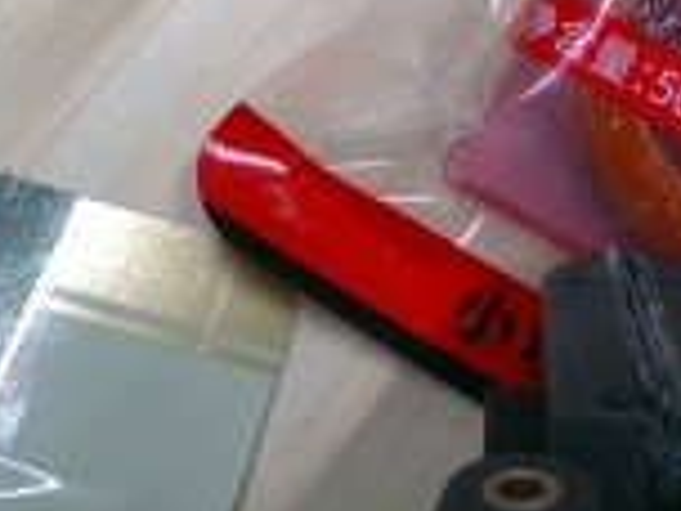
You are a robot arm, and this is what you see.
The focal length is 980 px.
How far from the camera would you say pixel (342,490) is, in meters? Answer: 0.110
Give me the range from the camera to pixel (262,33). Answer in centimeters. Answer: 12.7
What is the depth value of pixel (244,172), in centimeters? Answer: 11.4
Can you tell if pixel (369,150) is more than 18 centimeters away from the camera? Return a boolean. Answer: false
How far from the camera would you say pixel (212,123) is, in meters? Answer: 0.124
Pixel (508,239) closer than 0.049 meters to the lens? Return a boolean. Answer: false
